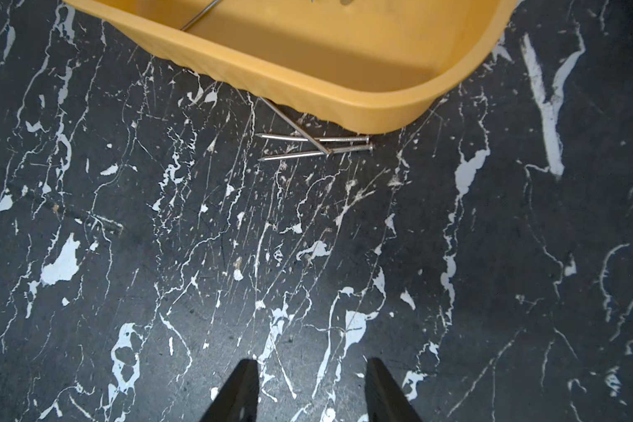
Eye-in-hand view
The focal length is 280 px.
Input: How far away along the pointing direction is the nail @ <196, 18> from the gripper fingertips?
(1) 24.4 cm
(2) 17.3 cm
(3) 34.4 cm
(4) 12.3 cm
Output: 2
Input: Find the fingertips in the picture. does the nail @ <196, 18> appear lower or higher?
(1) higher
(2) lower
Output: 1
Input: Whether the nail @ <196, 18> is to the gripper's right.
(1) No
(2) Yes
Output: 1
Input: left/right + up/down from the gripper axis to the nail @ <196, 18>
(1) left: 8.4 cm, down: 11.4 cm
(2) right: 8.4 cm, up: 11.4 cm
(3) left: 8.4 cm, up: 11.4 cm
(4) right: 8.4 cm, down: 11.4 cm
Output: 3
